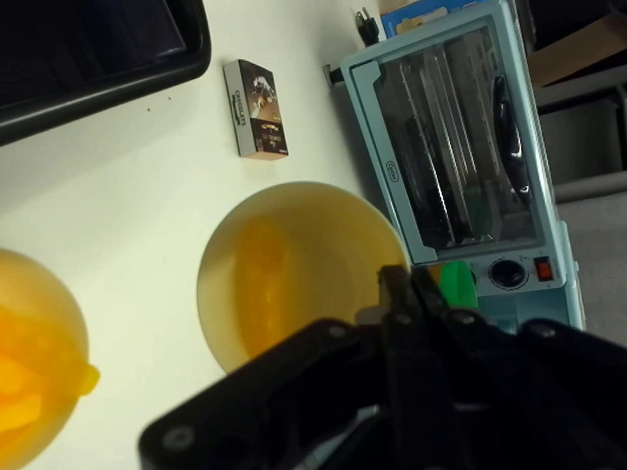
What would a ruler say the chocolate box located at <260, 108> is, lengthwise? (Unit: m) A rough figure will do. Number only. 0.08
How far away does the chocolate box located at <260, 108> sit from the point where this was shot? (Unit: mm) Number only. 394
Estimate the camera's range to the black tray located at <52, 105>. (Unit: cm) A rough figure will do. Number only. 23
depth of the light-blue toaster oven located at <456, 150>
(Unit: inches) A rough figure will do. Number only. 22
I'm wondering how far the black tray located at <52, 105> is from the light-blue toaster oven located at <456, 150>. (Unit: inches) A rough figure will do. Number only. 18
